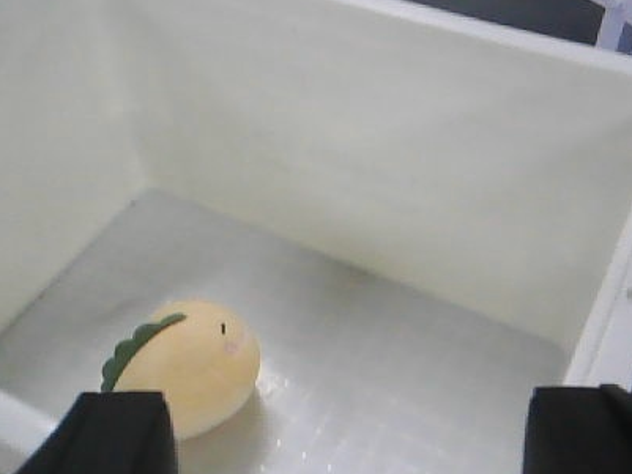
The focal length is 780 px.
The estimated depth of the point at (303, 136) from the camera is 48.1 cm.
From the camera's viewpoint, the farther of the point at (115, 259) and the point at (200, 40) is the point at (115, 259).
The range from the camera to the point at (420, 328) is 51.4 cm.
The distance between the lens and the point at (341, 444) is 46.3 cm.
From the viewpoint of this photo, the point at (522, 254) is 45.5 cm away.
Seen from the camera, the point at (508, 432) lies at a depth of 46.3 cm.
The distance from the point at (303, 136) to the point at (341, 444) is 18.8 cm.
